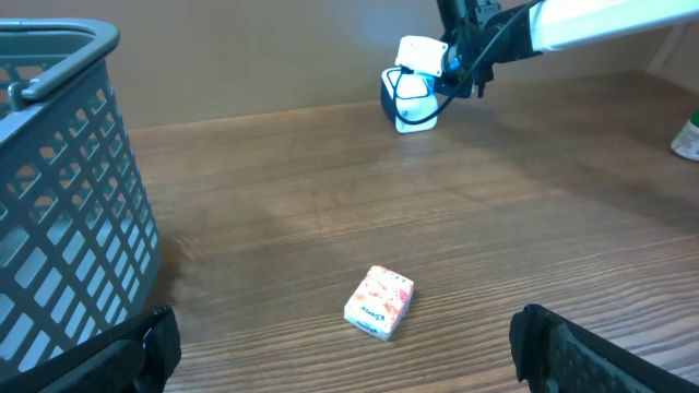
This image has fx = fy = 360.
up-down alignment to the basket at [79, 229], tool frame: 7.2 centimetres down
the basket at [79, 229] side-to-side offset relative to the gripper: 21.4 centimetres to the left
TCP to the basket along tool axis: 16.6 centimetres
